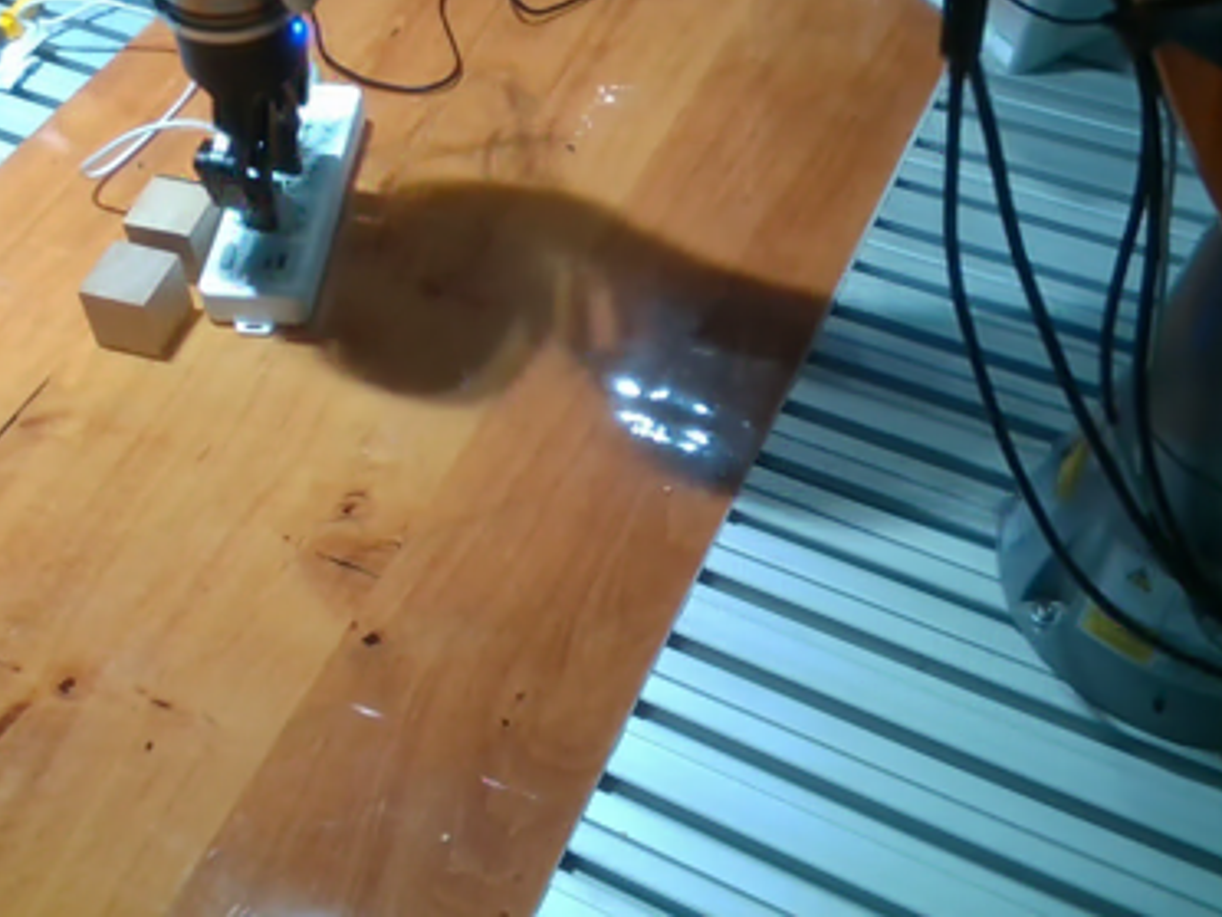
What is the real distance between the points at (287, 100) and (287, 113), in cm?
1.9
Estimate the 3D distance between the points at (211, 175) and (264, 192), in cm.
5.3
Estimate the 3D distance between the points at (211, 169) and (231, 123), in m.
0.030
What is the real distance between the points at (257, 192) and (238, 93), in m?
0.083
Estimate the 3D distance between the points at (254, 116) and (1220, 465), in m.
0.565
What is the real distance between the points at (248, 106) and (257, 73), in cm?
3.1
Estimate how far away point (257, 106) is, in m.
0.913
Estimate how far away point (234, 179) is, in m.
0.897
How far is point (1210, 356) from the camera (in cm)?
67.5
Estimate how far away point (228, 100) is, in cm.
88.7
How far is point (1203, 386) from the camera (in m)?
0.673
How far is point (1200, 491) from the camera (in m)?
0.675
